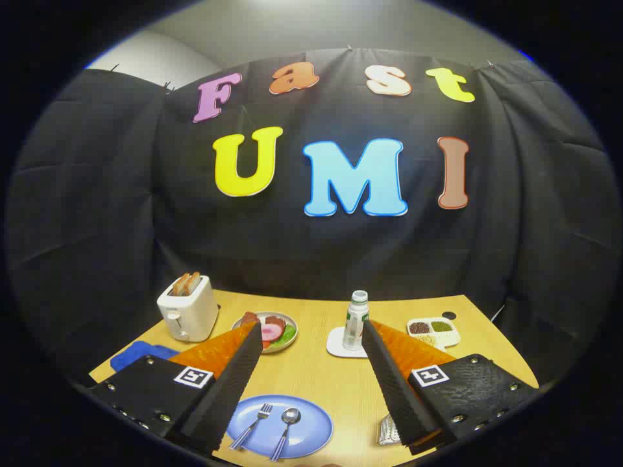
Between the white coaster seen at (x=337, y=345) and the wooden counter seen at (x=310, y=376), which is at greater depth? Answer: white coaster
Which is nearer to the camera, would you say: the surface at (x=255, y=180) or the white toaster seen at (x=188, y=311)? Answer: white toaster seen at (x=188, y=311)
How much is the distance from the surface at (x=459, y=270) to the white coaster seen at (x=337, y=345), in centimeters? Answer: 56.8
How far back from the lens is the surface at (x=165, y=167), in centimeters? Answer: 80.5
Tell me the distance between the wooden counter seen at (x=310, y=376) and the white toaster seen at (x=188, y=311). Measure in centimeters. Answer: 36.0
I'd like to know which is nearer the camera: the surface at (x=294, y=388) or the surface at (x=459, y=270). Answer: surface at (x=294, y=388)
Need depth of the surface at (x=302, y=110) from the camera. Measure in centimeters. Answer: 67.0
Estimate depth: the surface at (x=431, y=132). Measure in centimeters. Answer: 60.2
